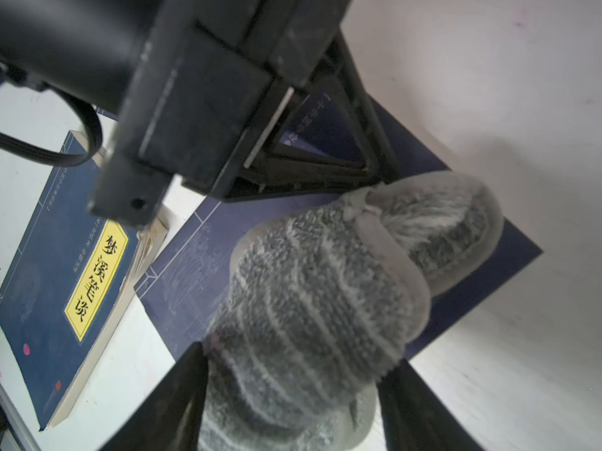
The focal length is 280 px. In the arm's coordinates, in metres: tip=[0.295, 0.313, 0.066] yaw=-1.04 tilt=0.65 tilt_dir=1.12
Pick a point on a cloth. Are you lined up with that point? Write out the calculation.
Cloth: at (317, 288)
Going straight down, the gripper lands at: (283, 360)
Error right in the image ≈ 0.015 m
Error up in the image ≈ 0.025 m
Image right, in the arm's axes = (cos(yaw), sin(yaw)) = (cos(-1.04), sin(-1.04)) = (0.506, -0.862)
Image up, in the arm's axes = (-sin(yaw), cos(yaw)) = (0.862, 0.506)
Move = error right · image right + error up · image up = 0.015 · (0.506, -0.862) + 0.025 · (0.862, 0.506) = (0.029, 0.000) m
Goal = tip + move = (0.295, 0.313) + (0.029, 0.000) = (0.324, 0.313) m
Distance to move = √(0.029² + 0.000²) = 0.029 m
Lined up (within 0.02 m)? 0.029 ≥ 0.02, so no
